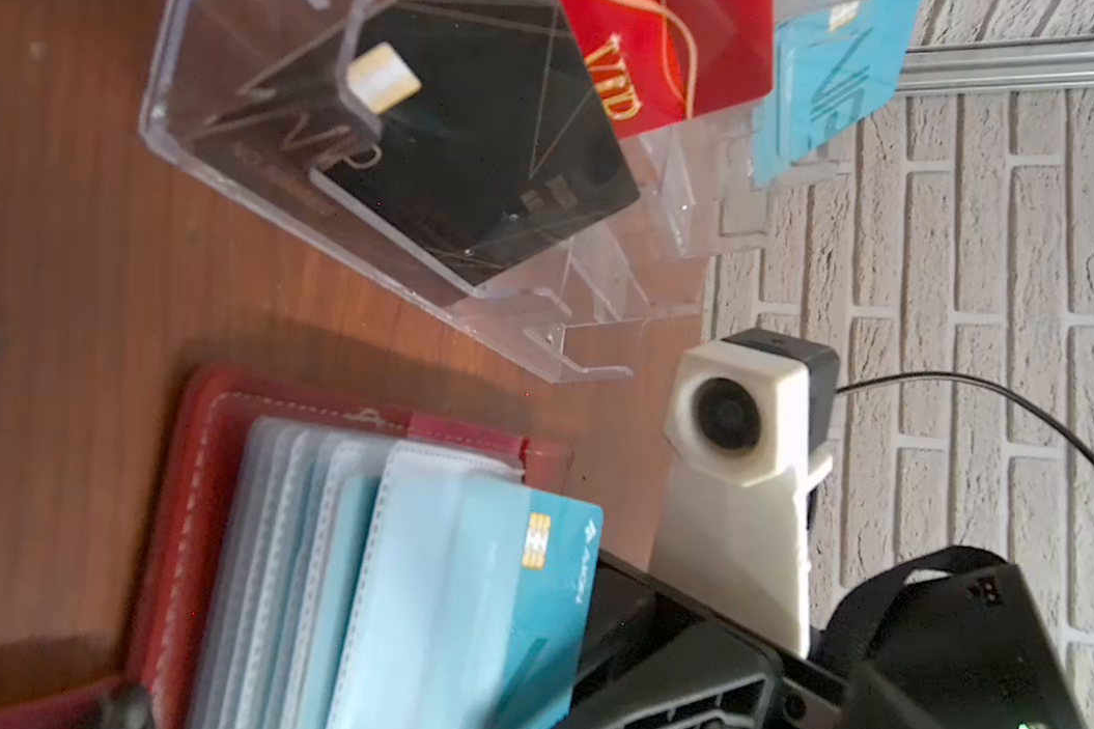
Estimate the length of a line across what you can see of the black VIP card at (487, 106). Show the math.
Physical span ≈ 4.5 cm
Edge pixels: (335, 186), (582, 58)
Span in the image = √((582 - 335)² + (186 - 58)²) = 278 px
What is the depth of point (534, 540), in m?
0.156
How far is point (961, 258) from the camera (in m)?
0.711
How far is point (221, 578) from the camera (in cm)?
10.1
